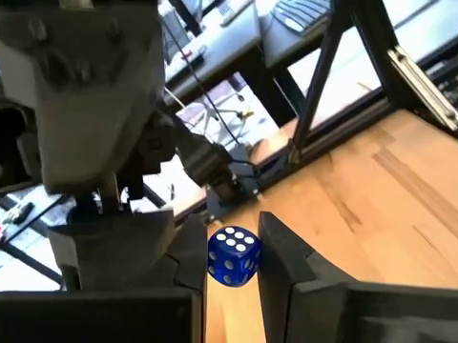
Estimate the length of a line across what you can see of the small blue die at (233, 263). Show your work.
Real span ≈ 1.8 cm
Edges: (232, 287), (235, 226)
Apparent span = √((235 - 232)² + (287 - 226)²) = 61 px
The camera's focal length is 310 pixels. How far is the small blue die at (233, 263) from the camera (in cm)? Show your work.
Depth = focal length · real span / apparent span = 310 · 1.8 / 61 = 9.1 cm
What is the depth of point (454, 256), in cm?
35.7
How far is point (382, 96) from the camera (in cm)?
60.8
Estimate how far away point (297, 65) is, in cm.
109.7
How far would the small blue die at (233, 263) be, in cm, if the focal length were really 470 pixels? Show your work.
Depth = focal length · real span / apparent span = 470 · 1.8 / 61 = 13.9 cm
